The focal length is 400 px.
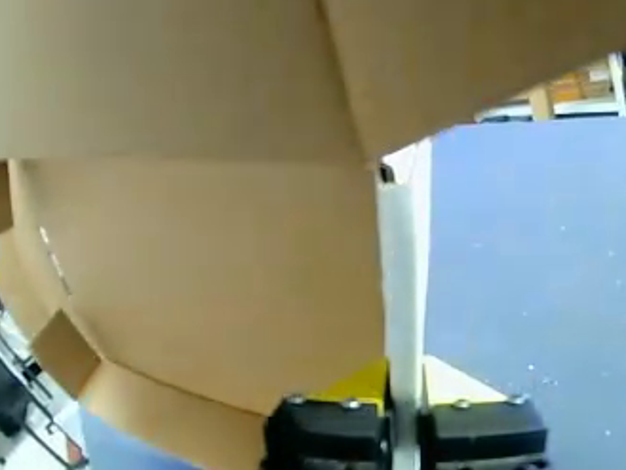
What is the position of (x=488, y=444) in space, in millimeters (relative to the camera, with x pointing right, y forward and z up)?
(32, 65, -42)

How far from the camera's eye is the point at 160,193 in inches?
4.85

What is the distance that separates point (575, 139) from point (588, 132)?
0.026 meters

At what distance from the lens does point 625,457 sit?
116mm

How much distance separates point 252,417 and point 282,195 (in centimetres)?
11.7

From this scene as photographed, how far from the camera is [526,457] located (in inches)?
2.41

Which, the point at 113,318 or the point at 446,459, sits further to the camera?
the point at 113,318

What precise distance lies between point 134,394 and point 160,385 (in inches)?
0.71

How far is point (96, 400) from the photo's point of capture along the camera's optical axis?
18.9cm

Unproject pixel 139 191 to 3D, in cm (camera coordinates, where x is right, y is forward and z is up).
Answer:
(-6.0, 12.7, 1.3)

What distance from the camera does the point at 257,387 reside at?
15.9 centimetres

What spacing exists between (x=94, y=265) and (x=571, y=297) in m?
0.271

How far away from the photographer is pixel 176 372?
0.179m

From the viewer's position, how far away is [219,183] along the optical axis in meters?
0.112

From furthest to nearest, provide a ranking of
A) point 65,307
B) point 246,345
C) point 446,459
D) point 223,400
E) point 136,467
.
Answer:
1. point 136,467
2. point 65,307
3. point 223,400
4. point 246,345
5. point 446,459

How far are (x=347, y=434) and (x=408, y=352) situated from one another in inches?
0.93

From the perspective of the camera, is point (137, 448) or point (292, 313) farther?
point (137, 448)

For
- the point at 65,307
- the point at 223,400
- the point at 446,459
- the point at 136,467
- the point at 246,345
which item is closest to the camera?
the point at 446,459

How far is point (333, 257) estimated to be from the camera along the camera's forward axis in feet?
0.363

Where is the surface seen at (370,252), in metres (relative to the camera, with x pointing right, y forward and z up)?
(0.015, 0.105, -0.005)

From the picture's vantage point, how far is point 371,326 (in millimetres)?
118

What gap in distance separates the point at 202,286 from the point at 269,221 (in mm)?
43

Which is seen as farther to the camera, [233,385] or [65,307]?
[65,307]
